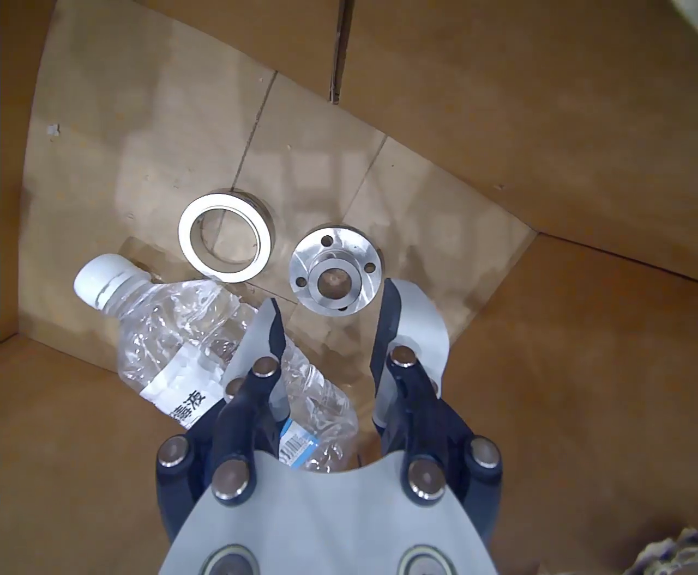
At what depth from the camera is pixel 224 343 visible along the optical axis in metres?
0.153

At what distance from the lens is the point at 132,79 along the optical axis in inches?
4.90

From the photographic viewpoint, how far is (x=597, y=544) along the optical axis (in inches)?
3.04

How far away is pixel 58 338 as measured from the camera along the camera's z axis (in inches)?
7.02

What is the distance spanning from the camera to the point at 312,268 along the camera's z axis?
0.158 meters

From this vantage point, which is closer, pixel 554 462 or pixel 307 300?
pixel 554 462

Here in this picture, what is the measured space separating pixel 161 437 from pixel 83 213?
150mm

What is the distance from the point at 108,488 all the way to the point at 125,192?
0.164m

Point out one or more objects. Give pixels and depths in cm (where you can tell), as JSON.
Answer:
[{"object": "round metal flange", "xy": [335, 276], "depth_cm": 16.2}, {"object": "metal ring", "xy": [226, 235]}, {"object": "clear plastic water bottle", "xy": [180, 348]}]

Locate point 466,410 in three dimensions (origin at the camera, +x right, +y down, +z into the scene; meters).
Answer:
(0.074, 0.075, 0.156)

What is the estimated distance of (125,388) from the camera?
0.596ft

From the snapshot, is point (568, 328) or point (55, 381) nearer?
point (568, 328)

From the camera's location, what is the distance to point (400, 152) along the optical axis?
0.146 meters

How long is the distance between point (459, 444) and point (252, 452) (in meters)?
0.052

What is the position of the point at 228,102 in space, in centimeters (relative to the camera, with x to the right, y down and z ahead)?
(-6.1, -9.7, 13.3)

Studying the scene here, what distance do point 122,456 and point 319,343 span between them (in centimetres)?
13.4

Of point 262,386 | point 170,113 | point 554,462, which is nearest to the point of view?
point 262,386

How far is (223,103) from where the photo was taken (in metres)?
0.133
